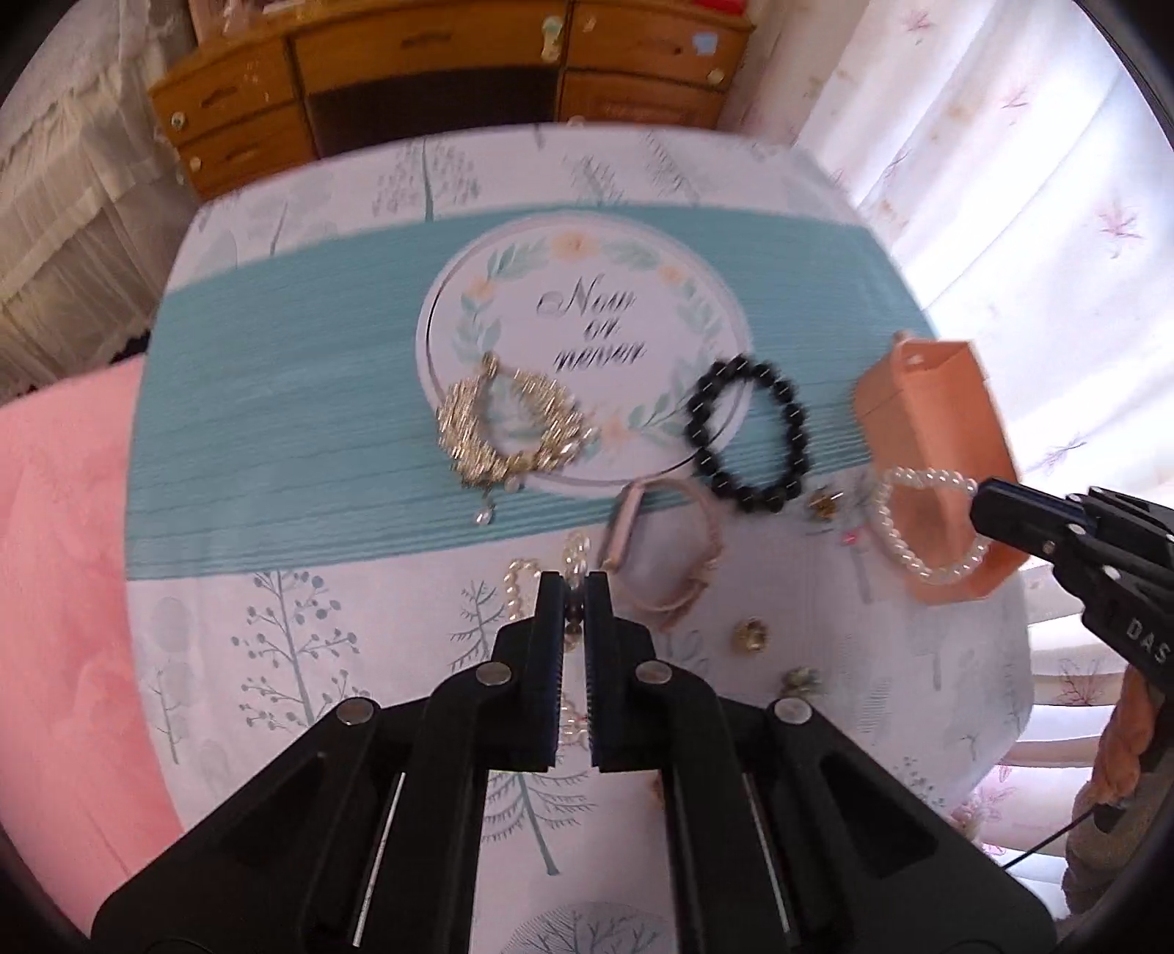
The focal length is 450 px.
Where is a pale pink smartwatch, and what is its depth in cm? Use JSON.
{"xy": [662, 614], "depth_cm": 20.1}
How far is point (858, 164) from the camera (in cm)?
48.5
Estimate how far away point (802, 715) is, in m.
0.060
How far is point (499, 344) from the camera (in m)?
0.240
